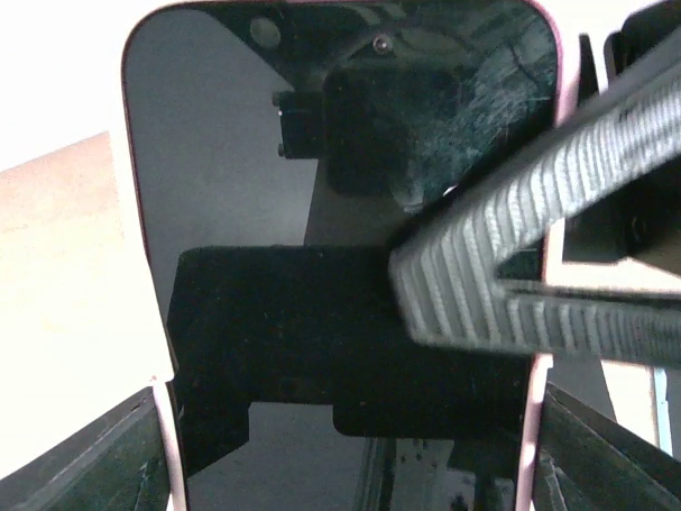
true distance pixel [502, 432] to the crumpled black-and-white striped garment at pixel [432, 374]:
Not in frame
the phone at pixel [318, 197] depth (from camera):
8 centimeters
